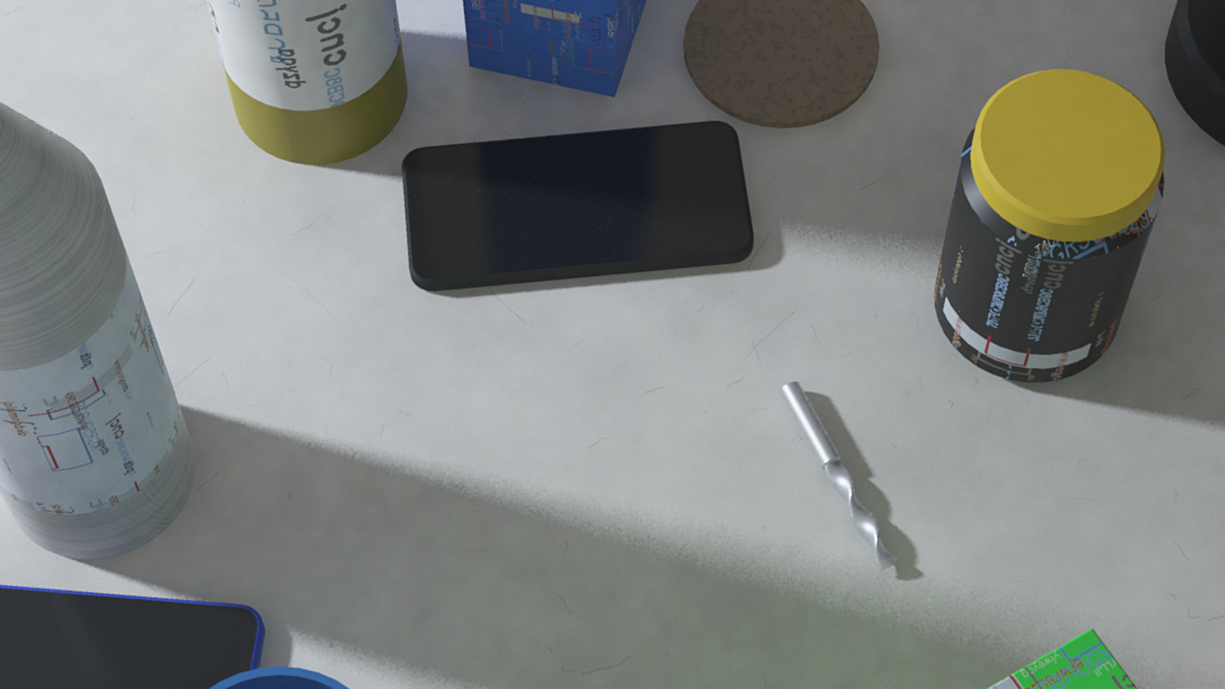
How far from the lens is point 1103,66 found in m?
1.055

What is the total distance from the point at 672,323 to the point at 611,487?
80 mm

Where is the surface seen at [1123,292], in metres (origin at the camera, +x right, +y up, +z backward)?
(0.198, 0.020, -0.933)

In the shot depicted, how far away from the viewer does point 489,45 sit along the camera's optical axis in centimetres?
103.9

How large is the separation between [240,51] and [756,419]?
256mm

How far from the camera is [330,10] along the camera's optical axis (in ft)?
3.106

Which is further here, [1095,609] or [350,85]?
[350,85]

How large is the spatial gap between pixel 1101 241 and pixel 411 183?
297 millimetres

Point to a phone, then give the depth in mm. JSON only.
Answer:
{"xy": [576, 205], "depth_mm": 1011}

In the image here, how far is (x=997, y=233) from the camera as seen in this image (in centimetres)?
89.3

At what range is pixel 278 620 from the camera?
3.040 ft

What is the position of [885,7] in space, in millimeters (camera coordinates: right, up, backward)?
(121, 150, -1072)

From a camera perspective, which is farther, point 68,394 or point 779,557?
point 779,557

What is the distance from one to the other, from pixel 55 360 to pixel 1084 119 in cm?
38.3

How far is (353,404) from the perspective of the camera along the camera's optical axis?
38.34 inches

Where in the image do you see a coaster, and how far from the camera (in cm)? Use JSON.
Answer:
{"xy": [781, 58], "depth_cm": 105.4}

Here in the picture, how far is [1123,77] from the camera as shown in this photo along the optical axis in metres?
1.052

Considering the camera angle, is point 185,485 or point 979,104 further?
point 979,104

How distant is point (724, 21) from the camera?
3.491ft
